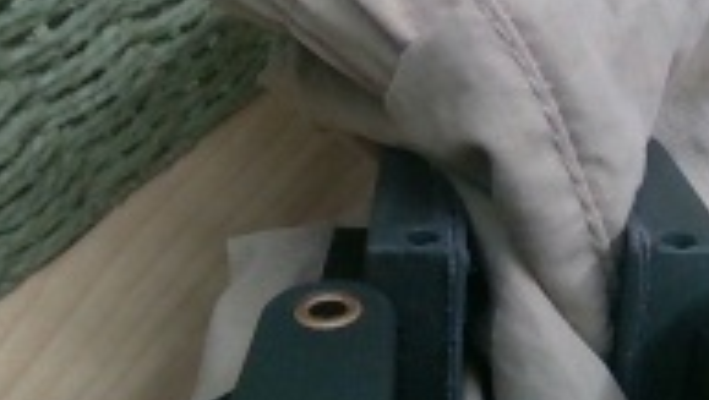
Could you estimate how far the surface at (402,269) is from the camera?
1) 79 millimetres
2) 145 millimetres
1
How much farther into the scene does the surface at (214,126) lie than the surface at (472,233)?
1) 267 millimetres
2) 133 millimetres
2
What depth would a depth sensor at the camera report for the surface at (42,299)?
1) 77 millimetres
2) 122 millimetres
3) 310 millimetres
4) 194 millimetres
4
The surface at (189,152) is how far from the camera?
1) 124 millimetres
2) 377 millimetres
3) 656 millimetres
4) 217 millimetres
4
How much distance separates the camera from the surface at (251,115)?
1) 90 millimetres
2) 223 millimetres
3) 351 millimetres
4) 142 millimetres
2
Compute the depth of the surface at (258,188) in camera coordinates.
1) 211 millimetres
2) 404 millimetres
1
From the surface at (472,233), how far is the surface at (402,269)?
12 millimetres
